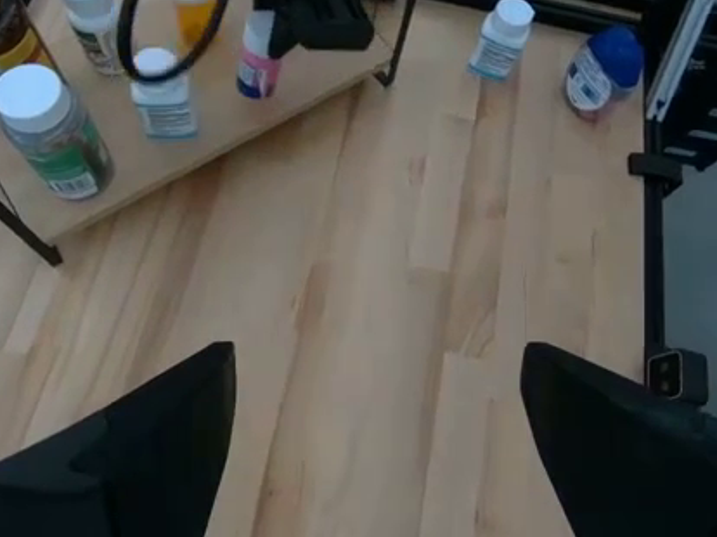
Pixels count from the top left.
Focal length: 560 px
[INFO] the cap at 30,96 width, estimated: 5 centimetres
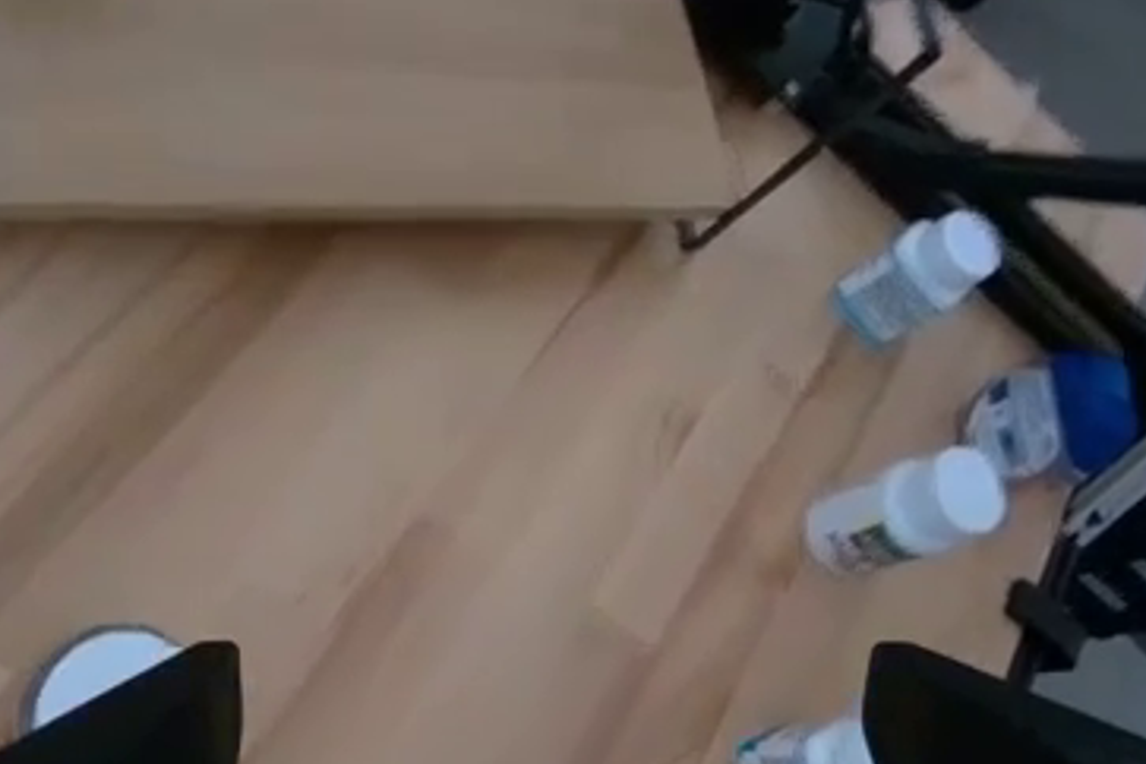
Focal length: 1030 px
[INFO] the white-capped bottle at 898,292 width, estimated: 5 centimetres
